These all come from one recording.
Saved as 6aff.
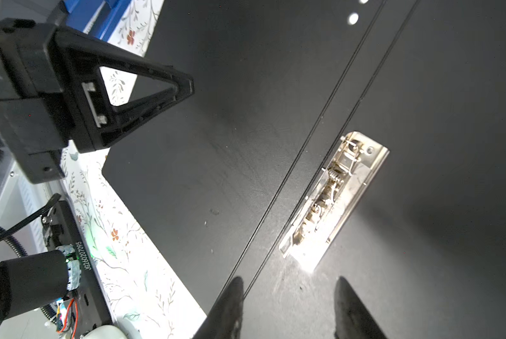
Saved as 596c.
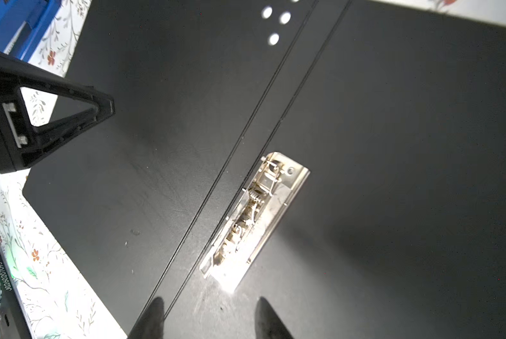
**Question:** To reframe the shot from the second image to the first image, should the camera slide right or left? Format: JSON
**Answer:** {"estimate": "left"}

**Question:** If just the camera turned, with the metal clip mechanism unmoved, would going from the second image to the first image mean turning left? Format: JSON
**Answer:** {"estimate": "yes"}

